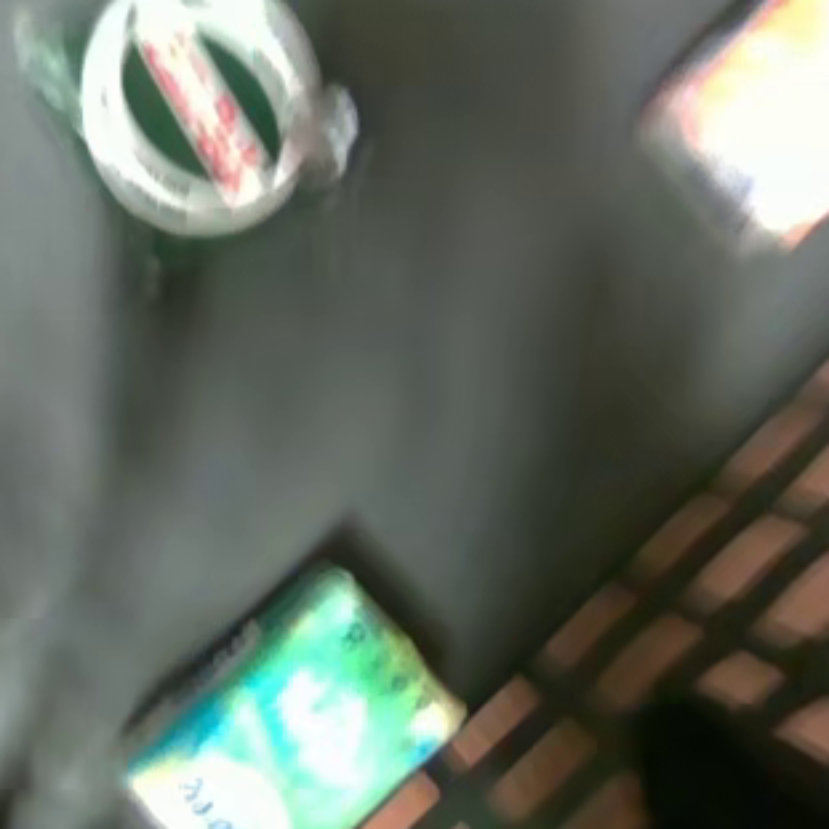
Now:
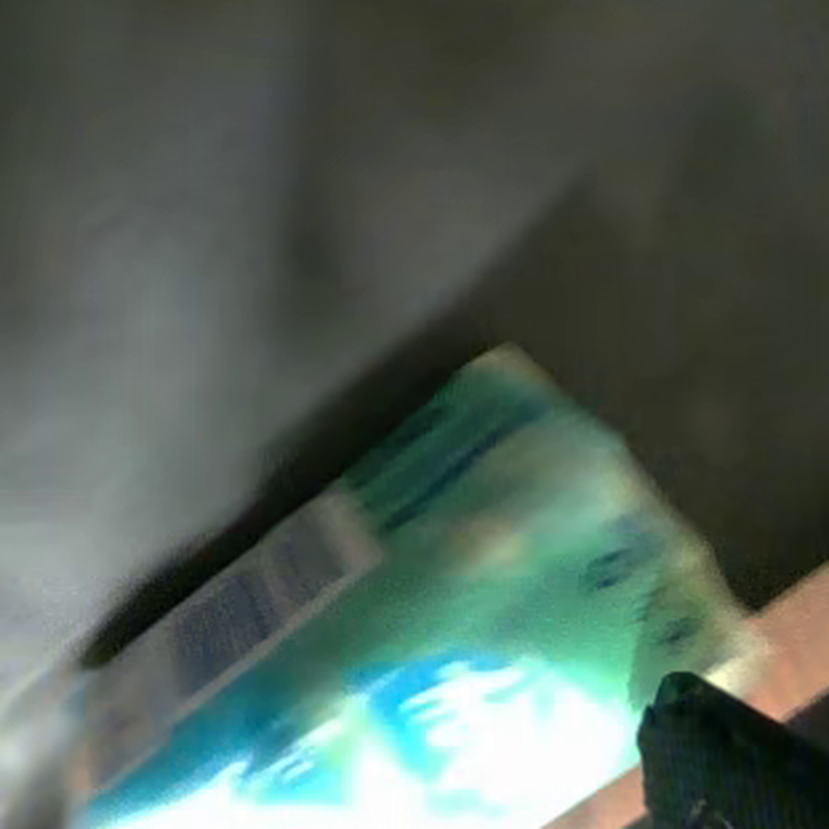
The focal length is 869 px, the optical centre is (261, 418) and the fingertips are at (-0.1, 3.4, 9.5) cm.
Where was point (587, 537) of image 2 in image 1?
[343, 618]
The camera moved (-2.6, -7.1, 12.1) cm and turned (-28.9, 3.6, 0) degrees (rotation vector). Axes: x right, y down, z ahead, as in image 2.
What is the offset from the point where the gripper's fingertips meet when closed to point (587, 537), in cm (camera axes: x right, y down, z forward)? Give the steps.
In image 1: (343, 618)
Lens distortion: small
Corrected for the turn = (343, 618) rotated by (28.9, -3.6, 0) degrees = (288, 170)
Shift in y = 170 - 537 = -367 px
Pixels from centre = 170 - 418 = -248 px
Depth = (focal length × move down - pixels from centre × move ahead) / shift = (869 × (-7.1) - (-248) × 12.1) / (-367) = (-6169.9 - (-3000.8)) / (-367) = -3169.1 / (-367) = 8.6 cm
Right of the camera = (x - centre x) × depth / focal length = (587 - 261) × 8.6 / 869 = 3.2 cm
Down from the camera = (y - centre y) × depth / focal length = (537 - 418) × 8.6 / 869 = 1.2 cm
Offset = (right, down, depth) - fingertips = (3.2, 1.2, 8.6) - (-0.1, 3.4, 9.5) = (3.3, -2.2, -0.9) cm
Between the fingers? no
